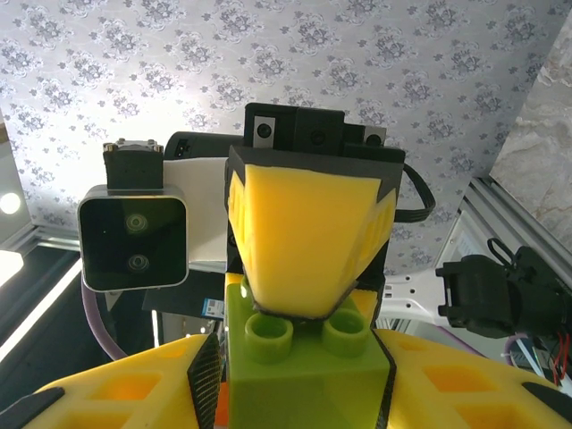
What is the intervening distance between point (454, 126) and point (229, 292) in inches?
25.90

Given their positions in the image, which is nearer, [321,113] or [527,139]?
[321,113]

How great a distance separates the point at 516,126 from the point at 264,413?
0.657 m

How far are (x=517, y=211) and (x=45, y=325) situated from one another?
11.673ft

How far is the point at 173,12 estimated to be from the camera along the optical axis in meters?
0.568

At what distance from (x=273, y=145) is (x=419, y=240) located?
2.252 ft

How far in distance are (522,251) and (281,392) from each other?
0.553 meters

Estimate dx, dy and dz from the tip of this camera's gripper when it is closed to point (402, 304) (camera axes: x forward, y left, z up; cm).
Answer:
(33.1, -14.0, -7.4)

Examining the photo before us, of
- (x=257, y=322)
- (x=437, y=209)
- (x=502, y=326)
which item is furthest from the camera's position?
(x=437, y=209)

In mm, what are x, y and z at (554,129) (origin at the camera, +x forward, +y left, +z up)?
(487, -377, 121)

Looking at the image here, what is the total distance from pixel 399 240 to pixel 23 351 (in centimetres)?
321.5

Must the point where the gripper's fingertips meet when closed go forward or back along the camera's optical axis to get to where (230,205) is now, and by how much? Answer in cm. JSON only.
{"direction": "forward", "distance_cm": 2.7}

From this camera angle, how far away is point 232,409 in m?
0.066

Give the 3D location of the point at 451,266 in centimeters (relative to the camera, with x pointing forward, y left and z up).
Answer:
(42.1, -19.9, -6.3)

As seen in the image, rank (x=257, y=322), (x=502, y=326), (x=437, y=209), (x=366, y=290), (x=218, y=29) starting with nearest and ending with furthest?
(x=257, y=322) < (x=366, y=290) < (x=502, y=326) < (x=218, y=29) < (x=437, y=209)

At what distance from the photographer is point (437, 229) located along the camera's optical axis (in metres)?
0.746

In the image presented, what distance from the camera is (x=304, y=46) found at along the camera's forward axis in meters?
0.582

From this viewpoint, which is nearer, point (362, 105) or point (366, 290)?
point (366, 290)

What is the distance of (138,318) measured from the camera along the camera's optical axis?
11.732ft

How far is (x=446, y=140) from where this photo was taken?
64.9 cm

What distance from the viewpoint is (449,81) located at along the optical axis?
0.596m

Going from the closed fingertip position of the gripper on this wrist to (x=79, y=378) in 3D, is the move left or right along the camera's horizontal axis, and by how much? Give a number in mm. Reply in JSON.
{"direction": "left", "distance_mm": 42}

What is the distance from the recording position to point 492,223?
595 mm

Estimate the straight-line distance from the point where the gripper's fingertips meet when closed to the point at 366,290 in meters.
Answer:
0.053

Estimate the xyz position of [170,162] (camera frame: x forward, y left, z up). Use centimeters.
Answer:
(15.7, 5.3, 2.4)

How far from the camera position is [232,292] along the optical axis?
8.9 cm

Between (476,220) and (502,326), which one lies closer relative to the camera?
(502,326)
